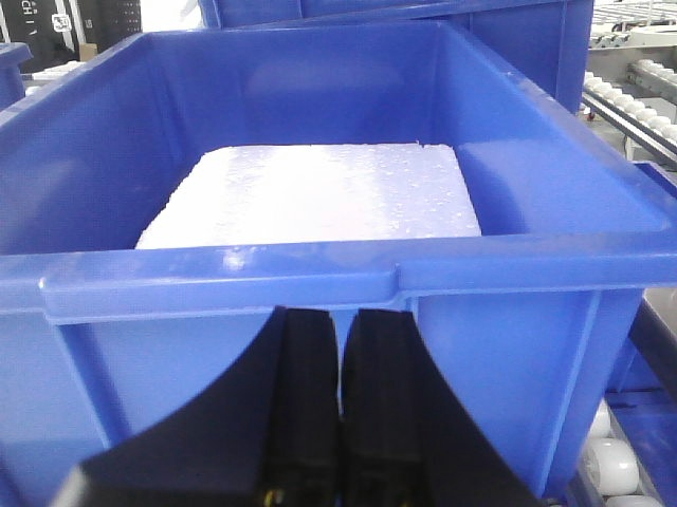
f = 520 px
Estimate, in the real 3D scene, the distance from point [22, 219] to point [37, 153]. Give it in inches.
1.9 in
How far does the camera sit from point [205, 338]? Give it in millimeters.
211 mm
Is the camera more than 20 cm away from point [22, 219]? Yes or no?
Yes
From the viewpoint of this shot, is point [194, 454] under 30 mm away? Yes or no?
No
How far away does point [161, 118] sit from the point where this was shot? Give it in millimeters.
589 mm
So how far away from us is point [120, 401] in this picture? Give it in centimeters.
23.4 cm
